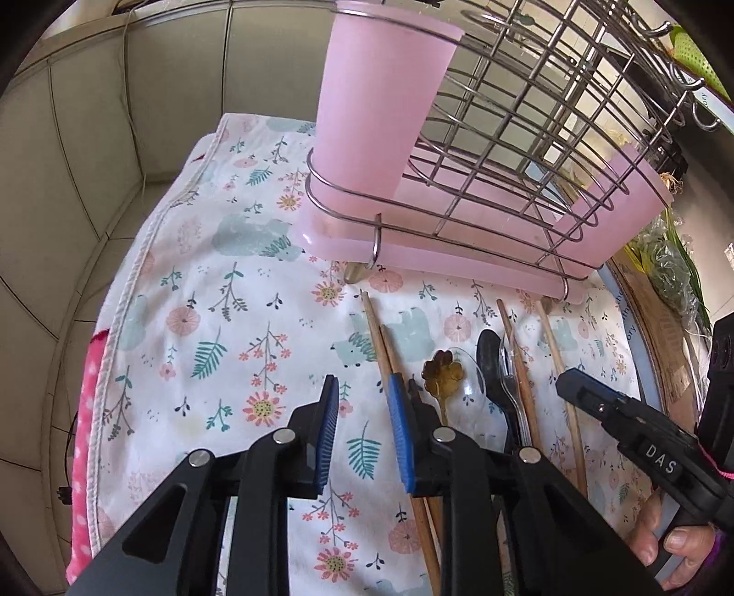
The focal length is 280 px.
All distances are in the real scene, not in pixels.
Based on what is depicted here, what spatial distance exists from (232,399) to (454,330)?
147 mm

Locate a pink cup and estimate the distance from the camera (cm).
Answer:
[380, 92], 9.6 cm

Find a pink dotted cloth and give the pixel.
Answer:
[87, 413]

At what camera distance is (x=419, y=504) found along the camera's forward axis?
12.2 centimetres

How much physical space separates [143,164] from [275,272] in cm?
113.3

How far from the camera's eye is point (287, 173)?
0.752 ft

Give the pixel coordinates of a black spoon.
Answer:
(488, 352)

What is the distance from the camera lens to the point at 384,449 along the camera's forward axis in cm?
14.2

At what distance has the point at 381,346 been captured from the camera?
0.166 meters

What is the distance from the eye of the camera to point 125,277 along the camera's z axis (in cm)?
13.8

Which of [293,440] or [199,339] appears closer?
[293,440]

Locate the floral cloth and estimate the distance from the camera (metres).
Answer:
(238,284), 0.170 metres

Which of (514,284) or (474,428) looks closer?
(474,428)

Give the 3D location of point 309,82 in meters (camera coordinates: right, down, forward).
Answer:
(-0.172, -0.713, 0.648)

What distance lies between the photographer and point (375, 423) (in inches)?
5.89

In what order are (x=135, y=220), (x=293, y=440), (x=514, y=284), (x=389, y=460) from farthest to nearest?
(x=135, y=220)
(x=514, y=284)
(x=389, y=460)
(x=293, y=440)

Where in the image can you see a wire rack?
(528, 138)

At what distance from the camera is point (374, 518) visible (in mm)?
118

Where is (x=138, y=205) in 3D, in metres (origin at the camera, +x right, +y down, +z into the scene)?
(-0.870, -0.410, 0.764)

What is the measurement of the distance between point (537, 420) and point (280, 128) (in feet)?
1.173

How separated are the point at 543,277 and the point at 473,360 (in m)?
0.097

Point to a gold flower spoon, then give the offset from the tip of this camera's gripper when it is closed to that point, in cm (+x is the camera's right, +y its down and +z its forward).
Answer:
(442,371), offset (4.7, 0.1, 3.6)

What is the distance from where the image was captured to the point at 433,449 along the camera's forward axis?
0.240 ft
